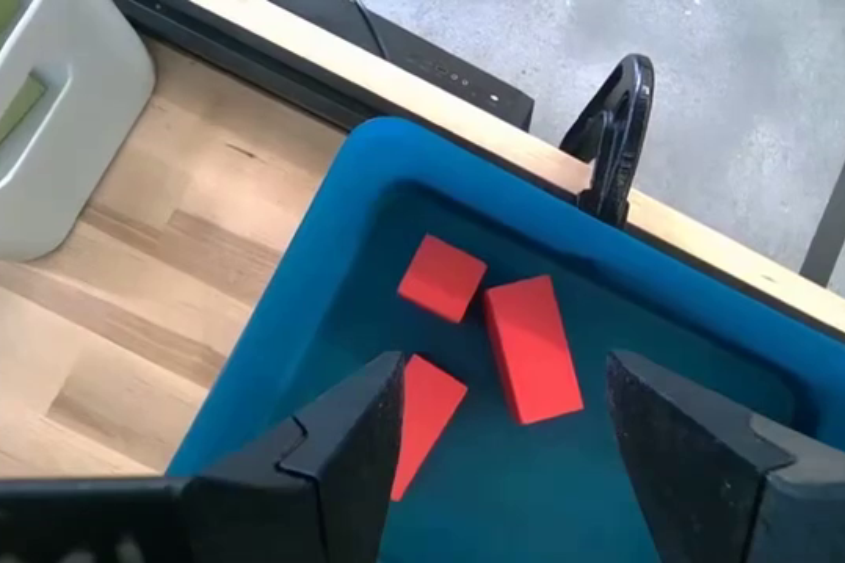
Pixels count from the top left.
How far ahead of your fingertips is the white bin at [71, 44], counting only the way the gripper faces? [cm]
12.1 cm.
How far ahead of your fingertips is the red block at [521, 305], counting only the way the gripper faces? [cm]
11.1 cm.
How far ahead of your fingertips is the orange block at [433, 391], counting only the way the gripper faces? [cm]
10.5 cm.
In the wrist view, how should the gripper be shifted to sit in line with the orange block at [433, 391]? [cm]
Left by 2.4 cm and down by 7.2 cm.
In the gripper's camera frame: up or down to point at the white bin?
Up.
